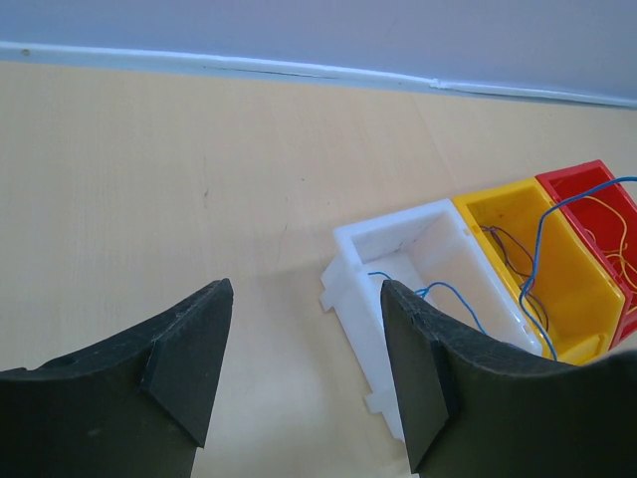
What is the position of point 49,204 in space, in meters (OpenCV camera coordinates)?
(-0.222, -0.033, 0.314)

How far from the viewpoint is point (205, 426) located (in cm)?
12.0

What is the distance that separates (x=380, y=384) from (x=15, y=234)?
1.004 feet

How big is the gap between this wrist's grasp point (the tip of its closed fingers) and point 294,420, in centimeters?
18.6

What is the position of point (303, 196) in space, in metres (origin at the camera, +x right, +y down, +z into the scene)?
(-0.018, -0.048, 0.391)

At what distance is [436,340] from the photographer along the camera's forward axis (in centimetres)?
8.7

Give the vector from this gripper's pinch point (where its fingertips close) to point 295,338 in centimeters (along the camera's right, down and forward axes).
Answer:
(-1.6, 6.1, 17.4)

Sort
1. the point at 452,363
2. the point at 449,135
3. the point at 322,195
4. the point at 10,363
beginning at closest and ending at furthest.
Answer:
the point at 452,363 < the point at 10,363 < the point at 322,195 < the point at 449,135

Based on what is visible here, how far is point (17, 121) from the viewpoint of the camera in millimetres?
339

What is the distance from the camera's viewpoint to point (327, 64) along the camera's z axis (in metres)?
0.496

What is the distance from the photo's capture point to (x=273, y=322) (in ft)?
1.063

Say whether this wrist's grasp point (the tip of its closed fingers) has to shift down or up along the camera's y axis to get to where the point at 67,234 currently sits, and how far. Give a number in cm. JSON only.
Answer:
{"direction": "up", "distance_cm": 2.4}

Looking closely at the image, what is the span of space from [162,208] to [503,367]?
0.328m

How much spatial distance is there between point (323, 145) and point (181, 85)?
165 millimetres

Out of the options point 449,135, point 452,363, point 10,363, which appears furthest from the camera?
point 449,135

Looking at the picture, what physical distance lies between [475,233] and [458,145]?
0.216 m

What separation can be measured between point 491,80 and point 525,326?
442 mm

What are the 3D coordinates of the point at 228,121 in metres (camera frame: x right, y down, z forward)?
(-0.098, -0.129, 0.408)

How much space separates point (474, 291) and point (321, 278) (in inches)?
5.12

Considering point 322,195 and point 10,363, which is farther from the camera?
point 322,195

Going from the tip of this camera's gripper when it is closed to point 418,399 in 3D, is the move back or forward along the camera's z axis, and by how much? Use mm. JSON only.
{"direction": "back", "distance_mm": 50}

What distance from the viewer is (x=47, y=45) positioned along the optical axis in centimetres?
39.2

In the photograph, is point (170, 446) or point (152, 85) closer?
point (170, 446)

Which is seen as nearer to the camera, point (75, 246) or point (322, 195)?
point (75, 246)

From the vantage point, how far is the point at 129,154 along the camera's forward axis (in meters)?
0.357

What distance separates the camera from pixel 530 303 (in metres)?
0.405

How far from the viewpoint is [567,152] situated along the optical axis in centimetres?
56.8
